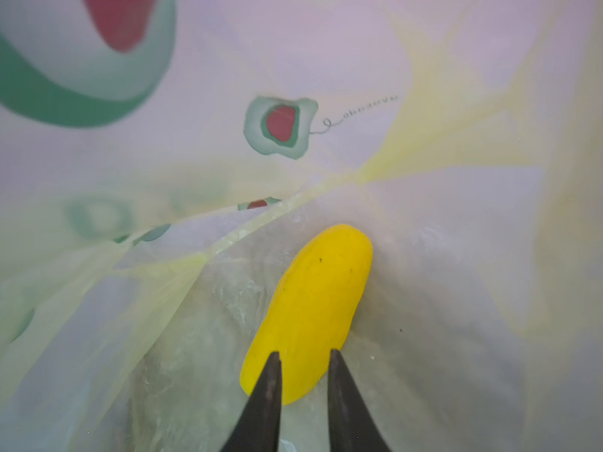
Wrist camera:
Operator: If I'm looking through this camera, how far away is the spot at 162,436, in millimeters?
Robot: 182
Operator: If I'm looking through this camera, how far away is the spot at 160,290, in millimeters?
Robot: 237
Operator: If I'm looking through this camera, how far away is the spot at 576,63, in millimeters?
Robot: 270
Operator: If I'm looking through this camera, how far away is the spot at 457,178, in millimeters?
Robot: 230
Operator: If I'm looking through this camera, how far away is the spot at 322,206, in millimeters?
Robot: 246
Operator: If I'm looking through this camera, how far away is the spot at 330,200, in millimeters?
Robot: 247
